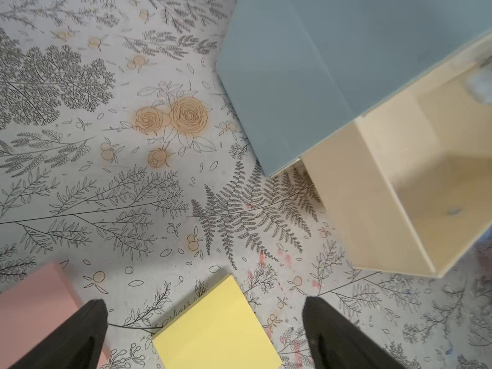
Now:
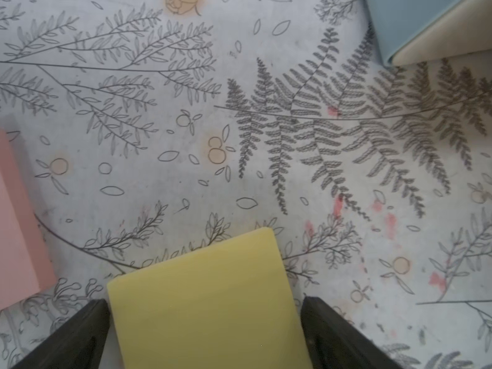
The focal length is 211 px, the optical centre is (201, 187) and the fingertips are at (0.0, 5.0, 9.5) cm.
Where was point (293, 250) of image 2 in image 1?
[244, 289]
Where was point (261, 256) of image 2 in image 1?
[233, 297]
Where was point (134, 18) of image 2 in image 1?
[131, 174]
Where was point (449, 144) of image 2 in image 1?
[305, 210]
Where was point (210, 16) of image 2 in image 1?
[175, 165]
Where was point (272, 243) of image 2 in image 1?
[237, 287]
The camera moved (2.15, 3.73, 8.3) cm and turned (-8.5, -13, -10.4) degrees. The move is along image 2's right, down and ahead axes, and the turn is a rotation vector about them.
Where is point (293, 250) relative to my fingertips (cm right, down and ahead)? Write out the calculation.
In image 1: (244, 289)
Lens distortion: small, but non-square pixels can throw off triangulation
Depth ≈ 10.4 cm
Right of the camera ≈ 4.5 cm
Down from the camera ≈ 2.9 cm
Offset = (right, down, depth) - fingertips = (4.5, 2.9, 10.4) - (0.0, 5.0, 9.5) = (4.5, -2.1, 0.9) cm
Between the fingers? no
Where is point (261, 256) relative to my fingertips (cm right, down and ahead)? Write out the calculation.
In image 1: (233, 297)
Lens distortion: small, but non-square pixels can throw off triangulation
Depth ≈ 9.3 cm
Right of the camera ≈ 2.6 cm
Down from the camera ≈ 2.8 cm
Offset = (right, down, depth) - fingertips = (2.6, 2.8, 9.3) - (0.0, 5.0, 9.5) = (2.6, -2.2, -0.2) cm
Between the fingers? no
